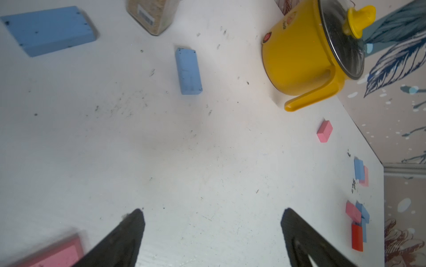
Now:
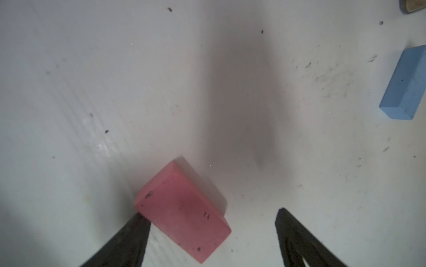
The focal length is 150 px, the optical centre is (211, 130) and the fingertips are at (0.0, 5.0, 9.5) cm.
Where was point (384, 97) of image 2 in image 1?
[181, 87]
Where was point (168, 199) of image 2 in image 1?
out of view
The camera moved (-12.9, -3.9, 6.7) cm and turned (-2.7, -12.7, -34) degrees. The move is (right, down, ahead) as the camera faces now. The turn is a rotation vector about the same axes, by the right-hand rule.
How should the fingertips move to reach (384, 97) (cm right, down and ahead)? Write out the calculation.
In image 1: (181, 87)
Lens distortion: small
With the camera's turn undone = (181, 87) rotated by (2.7, 12.7, 34) degrees = (244, 80)
Disparity in x = 244 − 384 = -140 px
Pixels from centre = 244 − 211 = 33 px
Depth = (focal length × move right − pixels from centre × move ahead) / disparity = (150 × (-12.9) − 33 × 6.7) / (-140) = (-1935 − 221.1) / (-140) = -2156.1 / (-140) = 15.4 cm
Right of the camera ≈ 17.9 cm
Down from the camera ≈ -3.2 cm
From the fingertips = (right, down, depth) − fingertips = (17.9, -3.2, 15.4) − (0.0, 5.0, 9.5) = (17.9, -8.2, 5.9) cm
Between the fingers? no
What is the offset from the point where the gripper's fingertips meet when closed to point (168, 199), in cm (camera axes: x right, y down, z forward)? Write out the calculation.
In image 1: out of view, so can't triangulate
Depth by eye ≈ 8.4 cm
Right of the camera ≈ -2.4 cm
Down from the camera ≈ 3.6 cm
From the fingertips = (right, down, depth) − fingertips = (-2.4, 3.6, 8.4) − (0.0, 5.0, 9.5) = (-2.4, -1.4, -1.1) cm
Between the fingers? no
